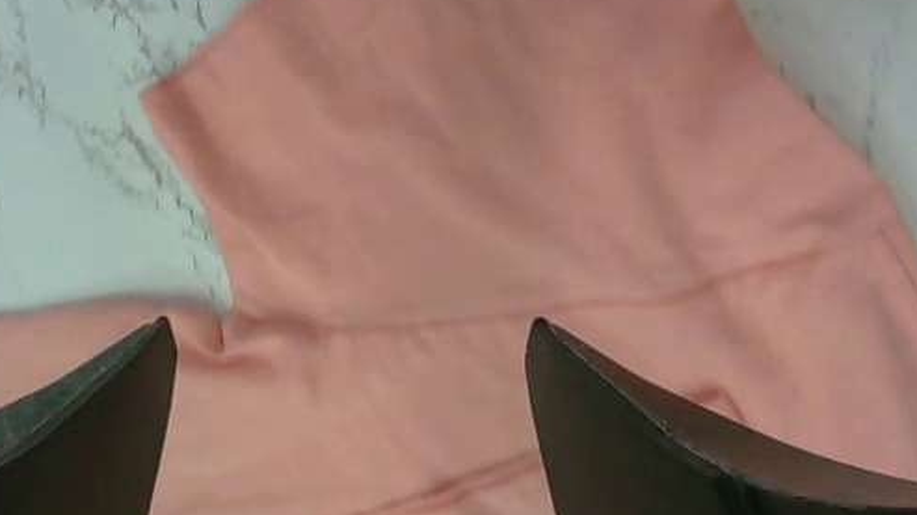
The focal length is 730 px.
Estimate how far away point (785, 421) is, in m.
0.253
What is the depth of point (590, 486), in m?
0.111
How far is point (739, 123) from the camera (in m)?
0.229
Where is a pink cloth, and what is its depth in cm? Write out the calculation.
Position in the image: (491, 119)
Endpoints: (224, 242), (910, 242)
Size in pixels = 910 − 224 = 686 px
True size ≈ 23.3 cm
Depth = focal length × true size / size in pixels = 730 × 23.3 / 686 = 24.8 cm
